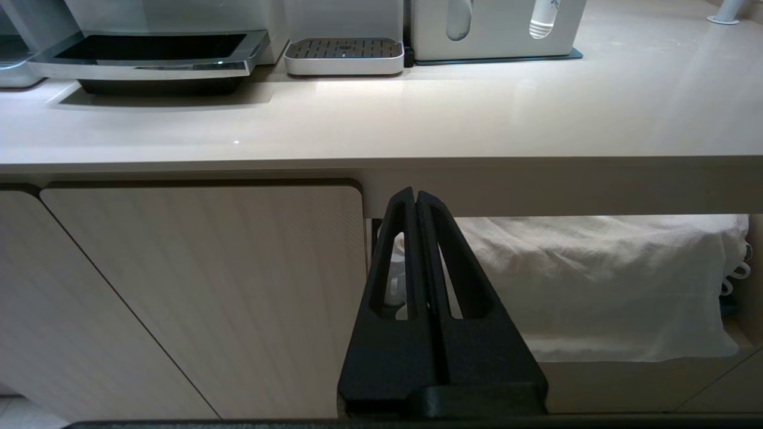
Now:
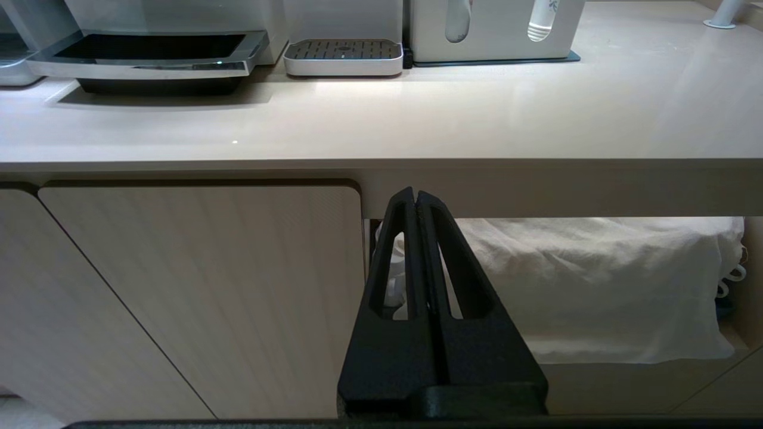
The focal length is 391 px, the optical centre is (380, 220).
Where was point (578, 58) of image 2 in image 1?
[580, 56]
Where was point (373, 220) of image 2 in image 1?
[375, 220]
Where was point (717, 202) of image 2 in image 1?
[722, 200]
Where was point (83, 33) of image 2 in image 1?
[84, 34]
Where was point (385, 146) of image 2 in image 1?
[387, 145]
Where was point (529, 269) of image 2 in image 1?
[532, 268]
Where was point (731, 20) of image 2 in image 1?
[734, 16]
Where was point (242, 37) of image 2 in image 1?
[243, 36]
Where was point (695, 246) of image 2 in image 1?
[699, 244]
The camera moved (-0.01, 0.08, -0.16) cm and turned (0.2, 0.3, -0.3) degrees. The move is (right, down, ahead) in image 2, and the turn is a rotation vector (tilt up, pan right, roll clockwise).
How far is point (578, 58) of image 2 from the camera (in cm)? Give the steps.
Same point in image 1: (580, 56)
Lens distortion: small
Corrected for the turn = (580, 56) rotated by (-0.2, -0.3, 0.3) degrees = (578, 59)
Disparity in y = 59 - 58 = 1 px, too small to triangulate
Estimated depth ≈ 67.8 cm
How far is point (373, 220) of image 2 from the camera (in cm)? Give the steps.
Same point in image 1: (375, 220)
Lens distortion: small
Corrected for the turn = (375, 220) rotated by (-0.2, -0.3, 0.3) degrees = (373, 221)
Disparity in y = 221 - 220 = 1 px, too small to triangulate
Estimated depth ≈ 53.6 cm
